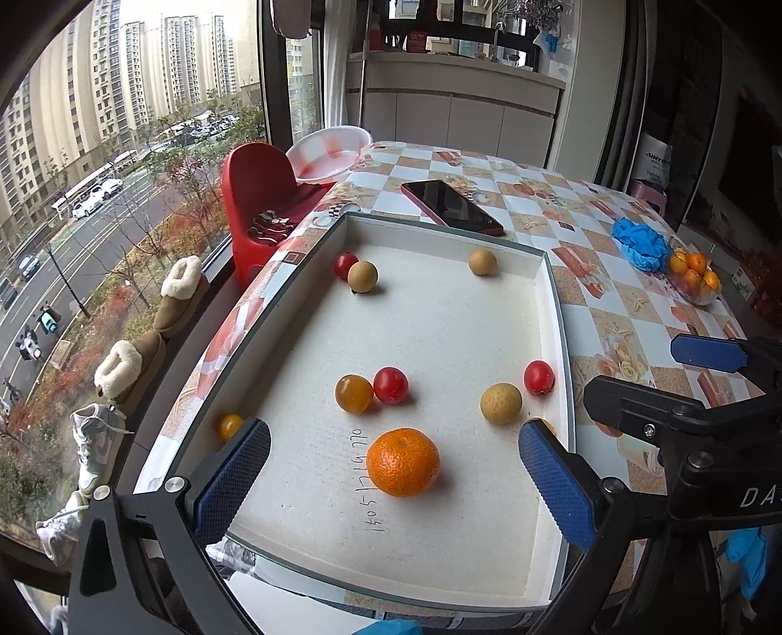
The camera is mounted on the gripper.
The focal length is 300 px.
**A laser rangefinder at the camera fires one pulse that strikes both the red phone and the red cherry tomato near (x=389, y=384). Does the reflection off the red phone come back later? Format: JSON**
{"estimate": "yes"}

**Suppose someone stood far beyond both objects, looking straight back toward the camera. Which would be farther from them, the red phone or the small tan fruit near (x=362, y=276)? Format: JSON**
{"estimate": "the small tan fruit"}

